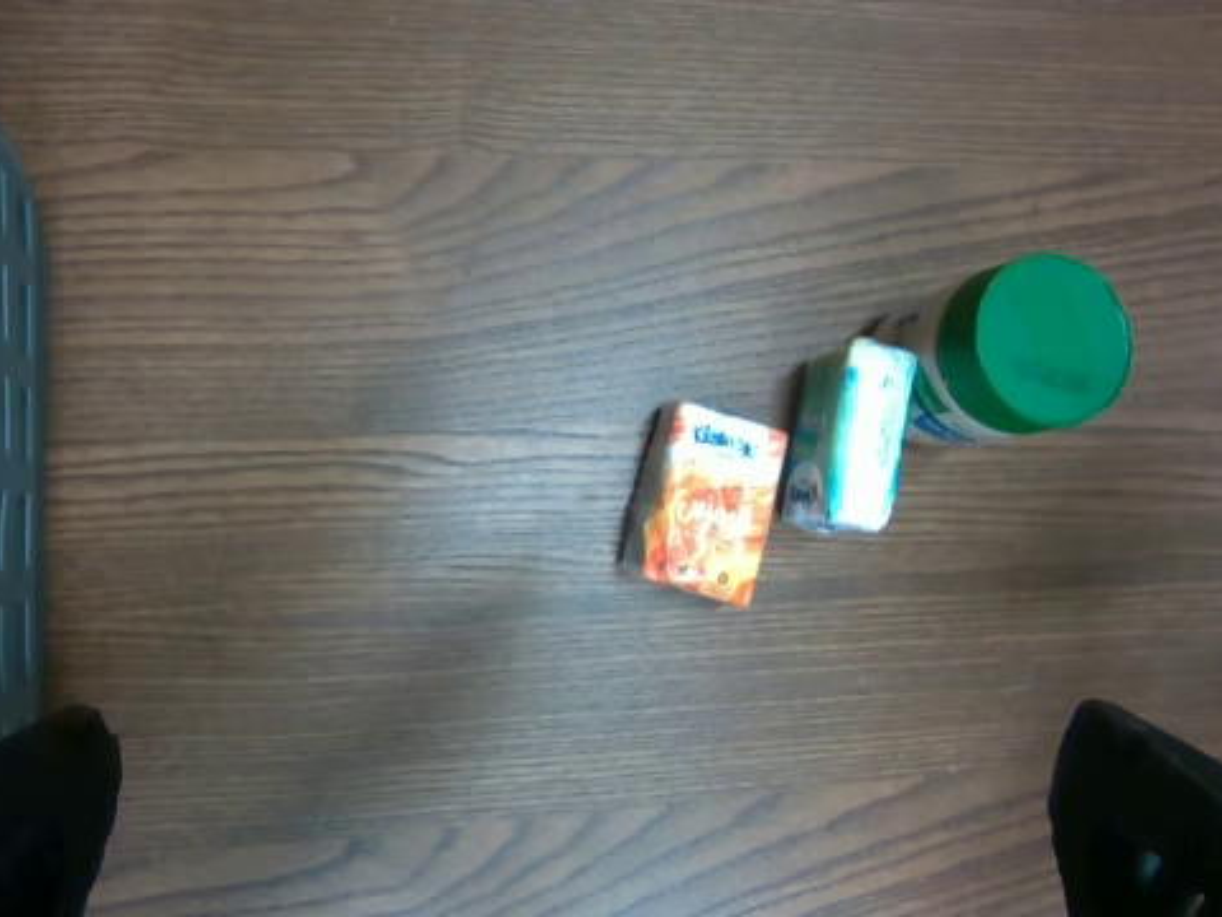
<question>If the photo were flipped vertically, which side would the round green lid be on, left or right?</question>
<answer>right</answer>
<question>A horizontal scan of the image sees the round green lid before the pale green packet @ (843, 462). At which edge, right or left, does the scan finish?</question>
<answer>left</answer>
